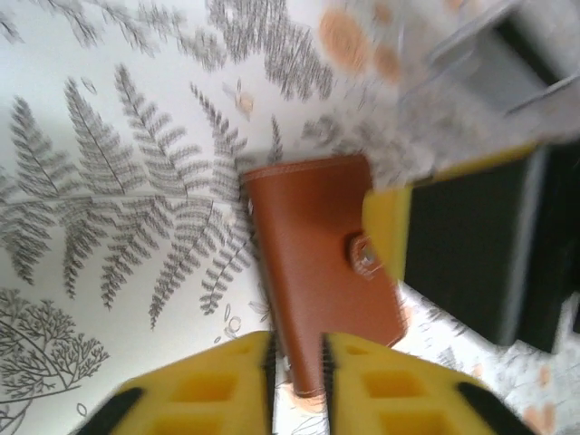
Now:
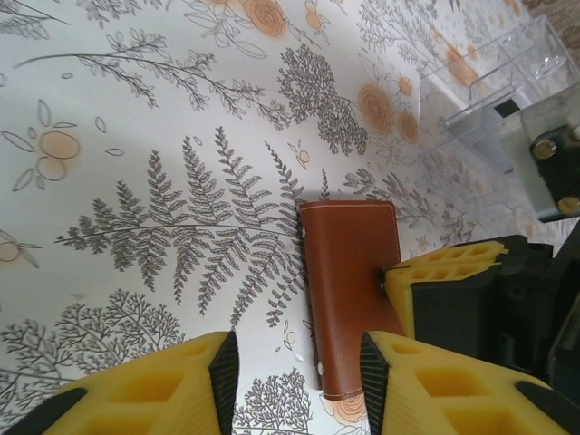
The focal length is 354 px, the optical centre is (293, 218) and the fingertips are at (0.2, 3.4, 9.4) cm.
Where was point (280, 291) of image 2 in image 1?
[217, 271]
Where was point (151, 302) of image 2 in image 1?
[30, 298]
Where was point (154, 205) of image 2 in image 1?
[27, 174]
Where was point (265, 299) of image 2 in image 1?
[196, 282]
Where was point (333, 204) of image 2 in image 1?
[287, 168]
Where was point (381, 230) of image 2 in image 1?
[353, 192]
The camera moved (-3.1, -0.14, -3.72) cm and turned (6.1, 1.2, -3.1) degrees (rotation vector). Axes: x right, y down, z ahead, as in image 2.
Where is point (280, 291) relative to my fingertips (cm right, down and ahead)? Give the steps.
Match in image 1: (217, 271)
Lens distortion: small
With the camera's turn undone = (217, 271) rotated by (-6.1, -1.2, 3.1) degrees = (204, 306)
Shift in x = 204 − 280 = -76 px
Pixels from centre = 204 − 293 = -89 px
Depth = (focal length × move right − pixels from centre × move ahead) ÷ shift = (354 × (-3.1) − (-89) × (-3.72)) ÷ (-76) = (-1097.4 − 331.08) ÷ (-76) = -1428.48 ÷ (-76) = 18.8 cm
Right of the camera = (x − centre x) × depth ÷ focal length = (280 − 293) × 18.8 ÷ 354 = -0.7 cm
Down from the camera = (y − centre y) × depth ÷ focal length = (291 − 218) × 18.8 ÷ 354 = 3.9 cm
From the fingertips = (right, down, depth) − fingertips = (-0.7, 3.9, 18.8) − (0.2, 3.4, 9.4) = (-0.9, 0.5, 9.4) cm
Between the fingers? no
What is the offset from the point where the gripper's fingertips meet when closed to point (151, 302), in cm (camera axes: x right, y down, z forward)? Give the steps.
Match in image 1: (30, 298)
Lens distortion: small
With the camera's turn undone = (30, 298) rotated by (-6.1, -1.2, 3.1) degrees = (5, 325)
Shift in x = 5 − 151 = -146 px
Pixels from centre = 5 − 293 = -288 px
Depth = (focal length × move right − pixels from centre × move ahead) ÷ shift = (354 × (-3.1) − (-288) × (-3.72)) ÷ (-146) = (-1097.4 − 1071.36) ÷ (-146) = -2168.76 ÷ (-146) = 14.9 cm
Right of the camera = (x − centre x) × depth ÷ focal length = (151 − 293) × 14.9 ÷ 354 = -6.0 cm
Down from the camera = (y − centre y) × depth ÷ focal length = (302 − 218) × 14.9 ÷ 354 = 3.5 cm
From the fingertips = (right, down, depth) − fingertips = (-6.0, 3.5, 14.9) − (0.2, 3.4, 9.4) = (-6.2, 0.1, 5.5) cm
Between the fingers? no
